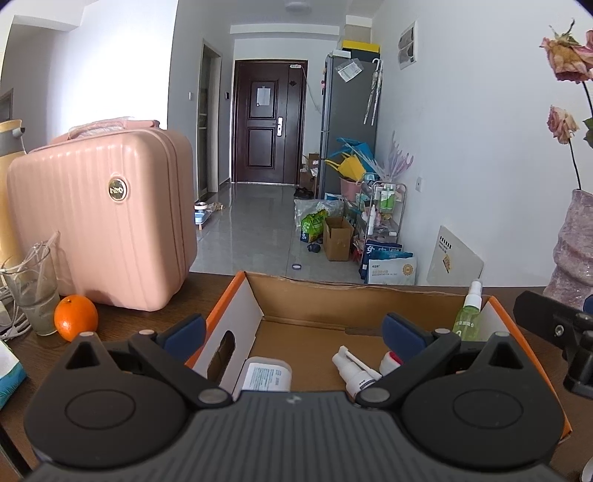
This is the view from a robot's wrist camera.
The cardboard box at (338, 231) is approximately 22.8 cm in width.
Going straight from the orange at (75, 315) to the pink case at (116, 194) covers 15.5 cm.
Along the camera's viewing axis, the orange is 24.7 cm out.
